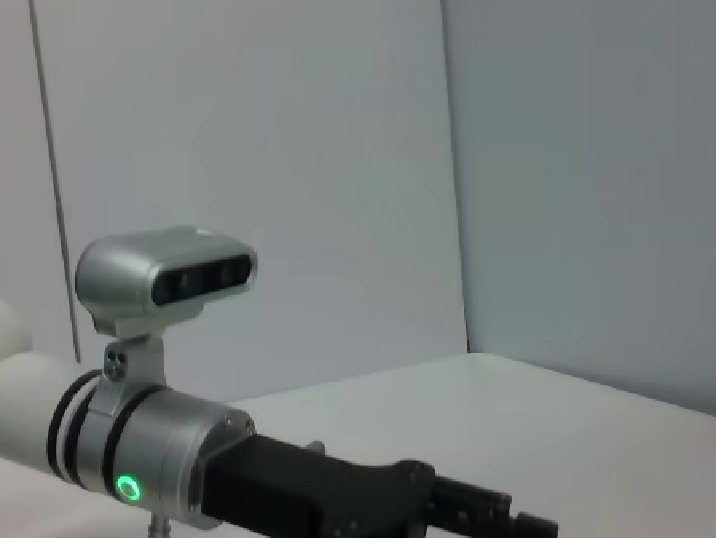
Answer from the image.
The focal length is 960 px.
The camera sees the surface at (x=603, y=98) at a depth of eighty-two centimetres.
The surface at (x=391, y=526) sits thirty-nine centimetres from the camera.
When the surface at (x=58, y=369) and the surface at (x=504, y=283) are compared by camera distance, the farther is the surface at (x=504, y=283).
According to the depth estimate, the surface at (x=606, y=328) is eighty-seven centimetres from the camera.
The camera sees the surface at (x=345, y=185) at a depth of ninety-seven centimetres.
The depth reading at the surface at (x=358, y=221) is ninety-eight centimetres.
